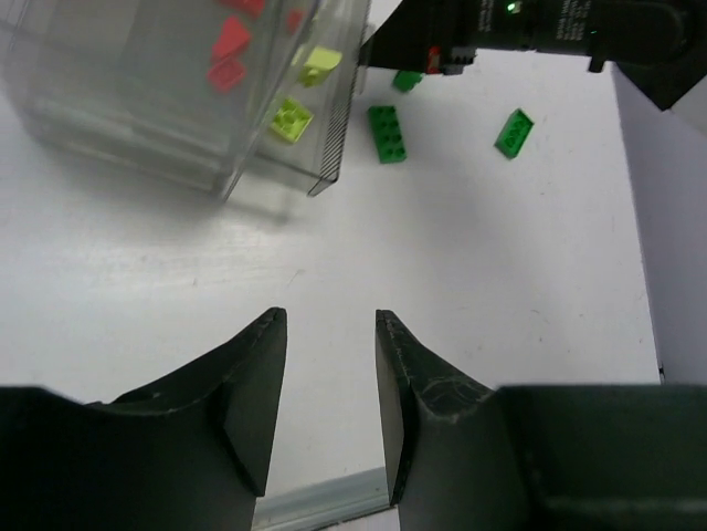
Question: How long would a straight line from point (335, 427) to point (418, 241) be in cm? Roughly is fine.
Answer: 22 centimetres

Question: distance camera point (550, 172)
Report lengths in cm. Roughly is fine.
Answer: 60 centimetres

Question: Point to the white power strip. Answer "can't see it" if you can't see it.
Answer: can't see it

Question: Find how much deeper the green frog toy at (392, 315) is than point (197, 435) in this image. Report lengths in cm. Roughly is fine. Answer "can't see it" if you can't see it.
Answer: can't see it

